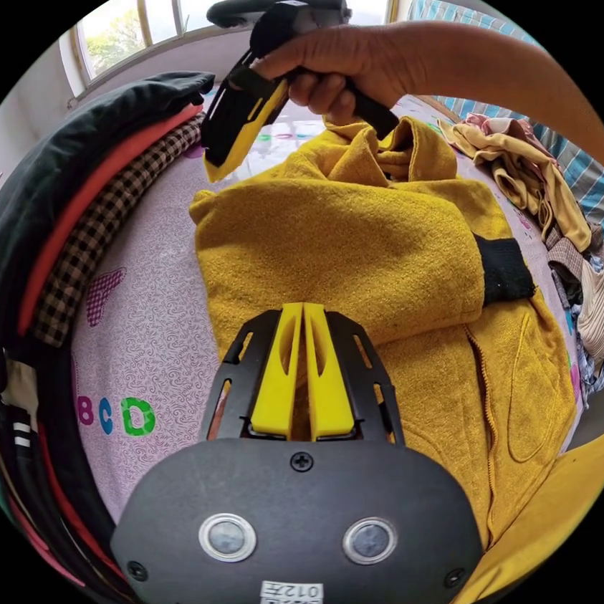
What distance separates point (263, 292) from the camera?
7.3 in
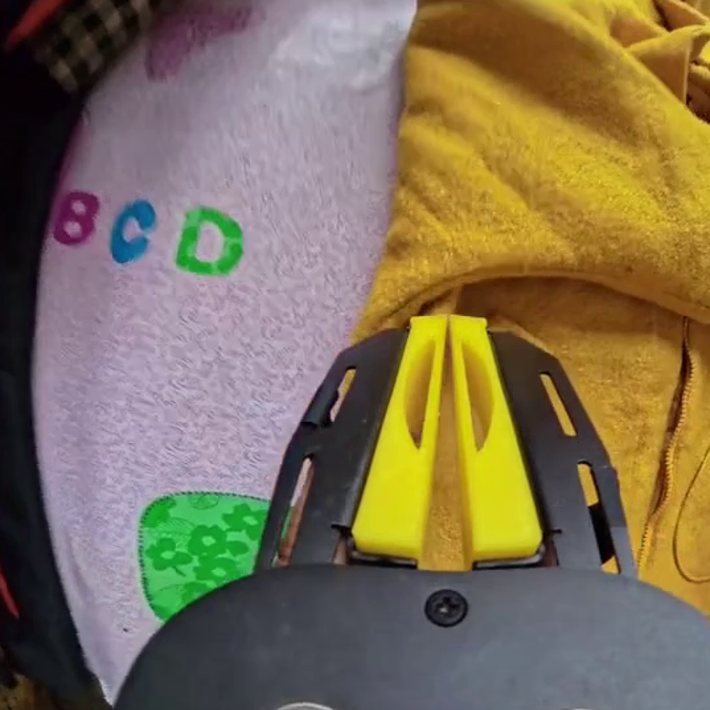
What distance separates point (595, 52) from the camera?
6.9 in
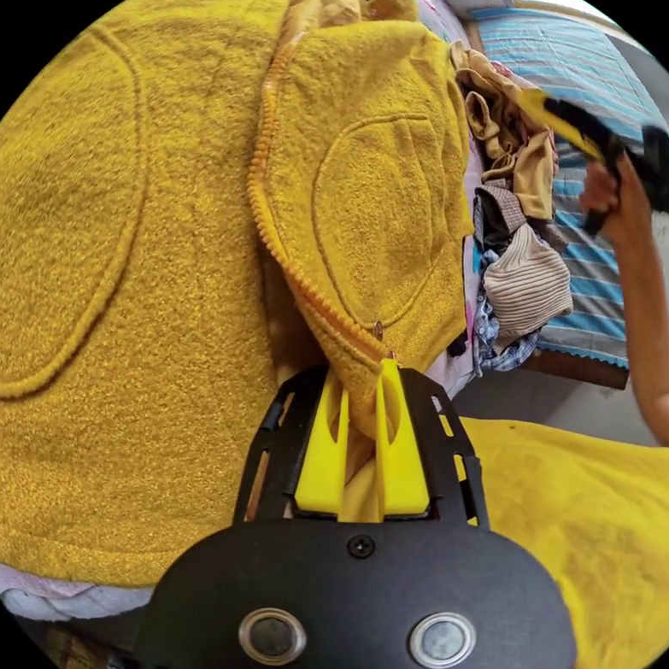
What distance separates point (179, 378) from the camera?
4.5 in
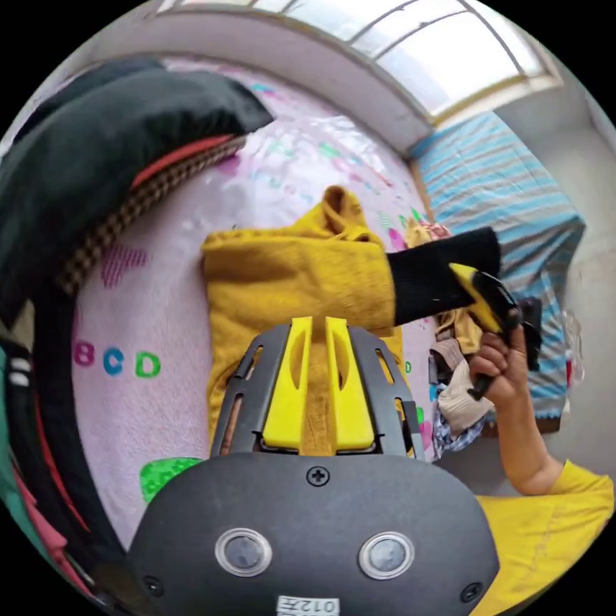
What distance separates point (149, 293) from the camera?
11.6 in
